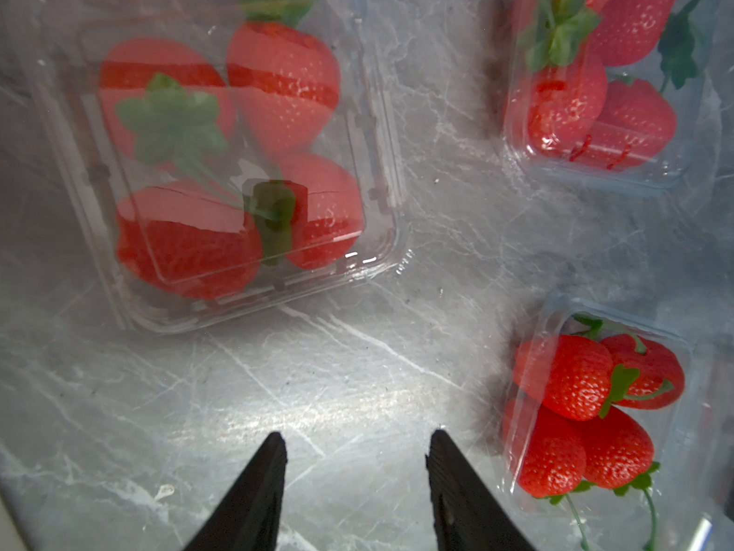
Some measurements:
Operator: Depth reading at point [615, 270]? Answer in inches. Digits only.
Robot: 7.6
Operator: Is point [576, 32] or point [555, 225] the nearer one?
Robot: point [576, 32]
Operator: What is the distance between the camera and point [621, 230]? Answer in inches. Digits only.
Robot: 7.5
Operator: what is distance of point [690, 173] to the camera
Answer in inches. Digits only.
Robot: 7.9
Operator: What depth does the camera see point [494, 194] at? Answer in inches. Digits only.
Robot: 6.4
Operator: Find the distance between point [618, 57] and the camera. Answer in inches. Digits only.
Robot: 5.6
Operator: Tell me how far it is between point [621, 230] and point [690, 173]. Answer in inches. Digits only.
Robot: 2.5
